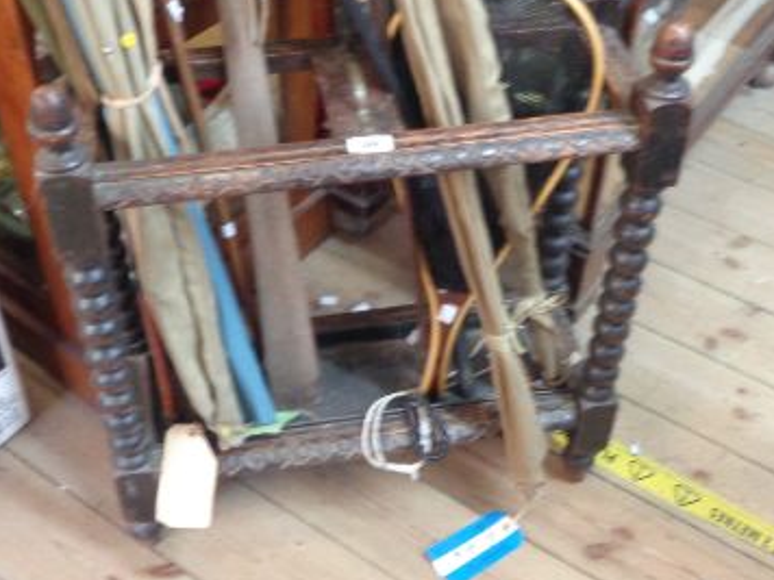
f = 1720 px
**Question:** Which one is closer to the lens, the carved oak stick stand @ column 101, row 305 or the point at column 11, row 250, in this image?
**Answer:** The carved oak stick stand @ column 101, row 305.

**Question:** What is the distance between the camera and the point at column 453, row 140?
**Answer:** Roughly 1.83 m.

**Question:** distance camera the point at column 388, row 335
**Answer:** Roughly 2.32 m.

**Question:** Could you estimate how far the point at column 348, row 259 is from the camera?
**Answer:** Roughly 2.62 m.

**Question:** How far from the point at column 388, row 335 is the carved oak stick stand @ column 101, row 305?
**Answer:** Roughly 0.53 m.

